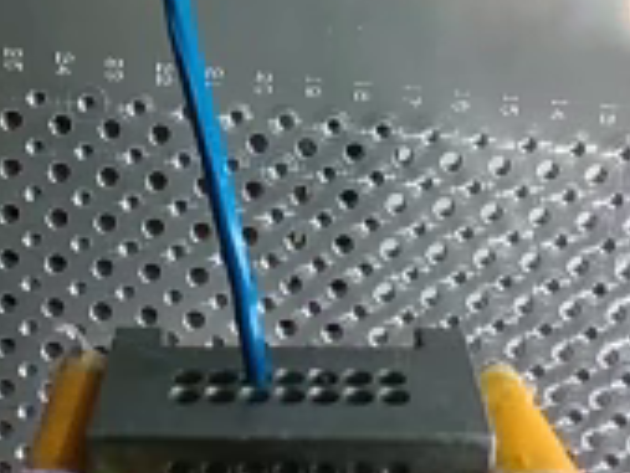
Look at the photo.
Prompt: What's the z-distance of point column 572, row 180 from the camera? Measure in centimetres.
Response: Roughly 46.6 centimetres from the viewpoint.

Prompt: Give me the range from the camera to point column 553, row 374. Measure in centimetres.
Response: 49.3 centimetres from the camera.

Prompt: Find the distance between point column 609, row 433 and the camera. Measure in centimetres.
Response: Point column 609, row 433 sits about 50.4 centimetres away.

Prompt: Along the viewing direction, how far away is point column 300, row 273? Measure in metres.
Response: 0.474 metres.

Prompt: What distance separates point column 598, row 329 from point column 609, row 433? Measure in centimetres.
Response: Roughly 5.1 centimetres.

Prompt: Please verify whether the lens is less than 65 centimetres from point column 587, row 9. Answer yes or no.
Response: yes

